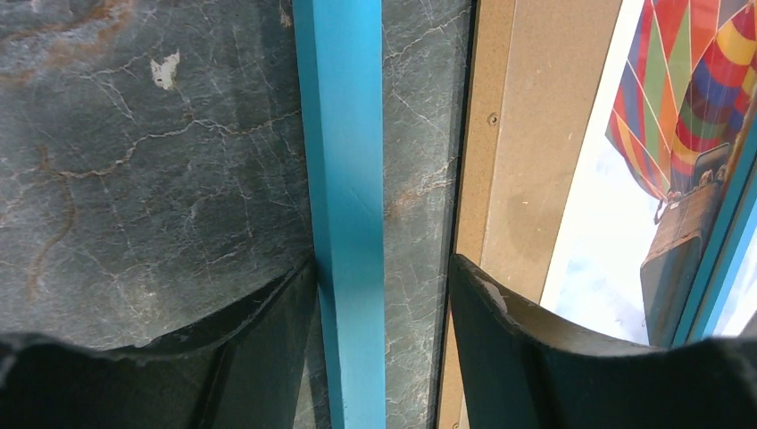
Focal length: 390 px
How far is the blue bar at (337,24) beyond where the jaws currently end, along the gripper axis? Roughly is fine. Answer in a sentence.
Along the gripper's pointing direction, the blue bar at (337,24) lies ahead of the fingertips by 3 cm.

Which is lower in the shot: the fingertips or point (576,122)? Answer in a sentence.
In the shot, the fingertips appear lower than point (576,122).

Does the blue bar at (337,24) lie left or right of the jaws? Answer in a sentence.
The blue bar at (337,24) lies to the gripper's left.

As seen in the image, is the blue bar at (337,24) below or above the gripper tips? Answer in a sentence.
In the image, the blue bar at (337,24) is above the gripper tips.

